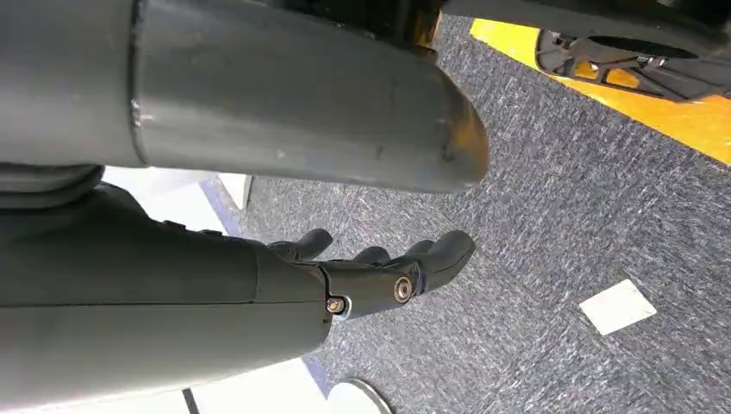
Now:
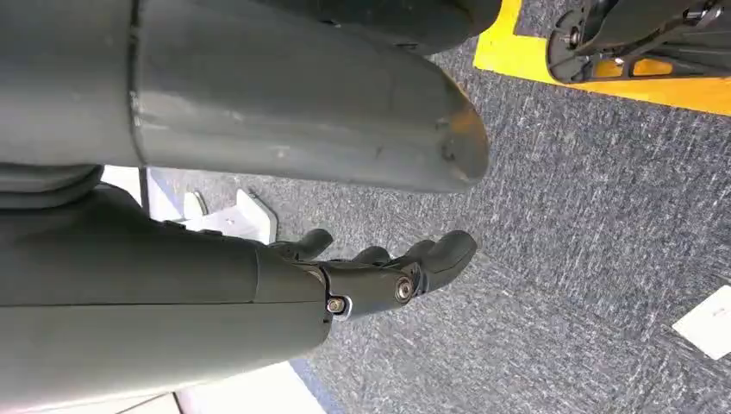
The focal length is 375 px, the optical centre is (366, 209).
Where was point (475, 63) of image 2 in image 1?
[472, 31]
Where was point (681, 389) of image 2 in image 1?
[572, 353]
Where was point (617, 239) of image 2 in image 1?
[556, 225]
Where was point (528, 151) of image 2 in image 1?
[501, 130]
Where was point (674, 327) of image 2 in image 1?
[580, 305]
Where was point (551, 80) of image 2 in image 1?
[536, 66]
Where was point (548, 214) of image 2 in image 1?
[505, 191]
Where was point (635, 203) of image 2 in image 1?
[578, 197]
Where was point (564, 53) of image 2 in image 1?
[551, 45]
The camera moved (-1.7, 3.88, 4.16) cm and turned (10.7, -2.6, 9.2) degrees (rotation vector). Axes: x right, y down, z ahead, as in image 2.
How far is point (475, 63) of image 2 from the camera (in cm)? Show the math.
Same point in image 1: (472, 31)
Lens distortion: small
With the camera's turn undone = (472, 31) rotated by (-10.7, 2.6, -9.2) degrees = (460, 94)
Disparity in y = 94 - 63 = 31 px
Pixels from centre = 94 - 209 = -115 px
Depth = (focal length · move down - pixels from centre · move ahead) / disparity = (375 · 3.88 - (-115) · 4.16) / 31 = (1455 - (-478.4)) / 31 = 1933.4 / 31 = 62.4 cm
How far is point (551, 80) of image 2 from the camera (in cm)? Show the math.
Same point in image 1: (536, 66)
Lens distortion: small
With the camera's turn undone = (536, 66) rotated by (-10.7, 2.6, -9.2) degrees = (528, 114)
Disparity in y = 114 - 80 = 34 px
Pixels from centre = 114 - 209 = -95 px
Depth = (focal length · move down - pixels from centre · move ahead) / disparity = (375 · 3.88 - (-95) · 4.16) / 34 = (1455 - (-395.2)) / 34 = 1850.2 / 34 = 54.4 cm
